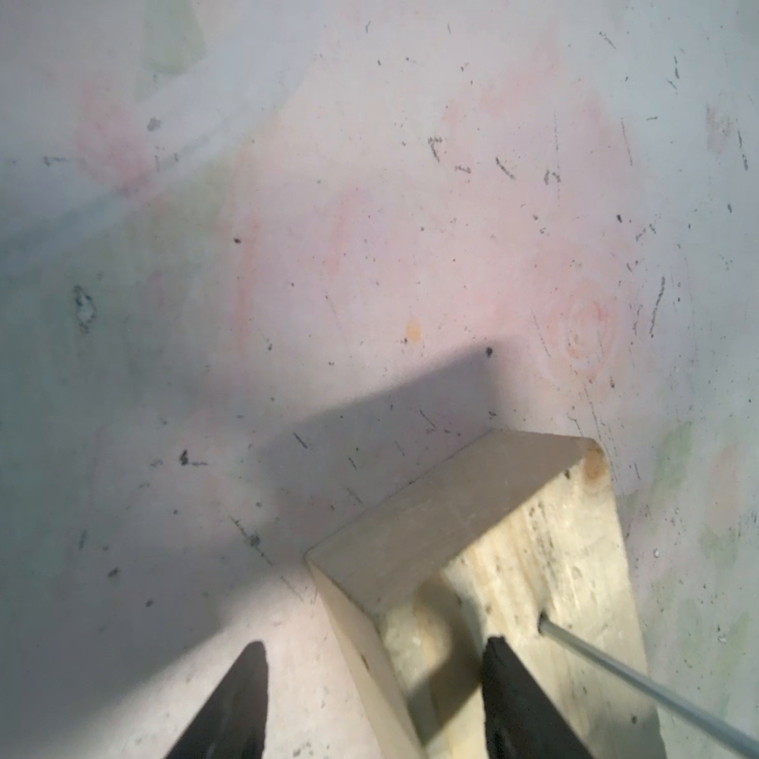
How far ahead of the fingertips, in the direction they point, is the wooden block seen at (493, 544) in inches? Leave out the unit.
0.3
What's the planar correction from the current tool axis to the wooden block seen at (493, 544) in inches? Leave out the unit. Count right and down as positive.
[+1.0, -0.8]
